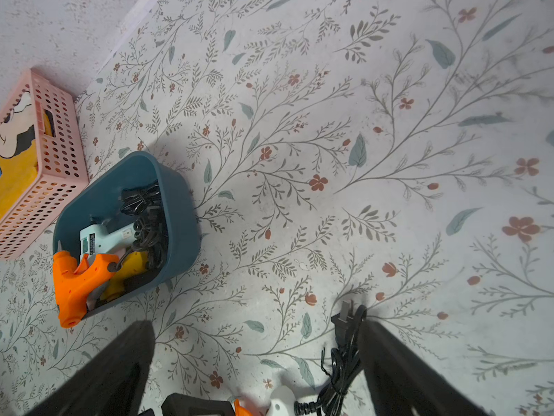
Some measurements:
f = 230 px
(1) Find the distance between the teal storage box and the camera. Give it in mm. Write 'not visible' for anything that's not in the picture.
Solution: About 282 millimetres.
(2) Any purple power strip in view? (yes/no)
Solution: No.
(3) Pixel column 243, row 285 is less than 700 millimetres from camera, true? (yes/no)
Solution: Yes.
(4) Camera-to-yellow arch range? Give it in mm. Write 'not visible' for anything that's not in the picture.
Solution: not visible
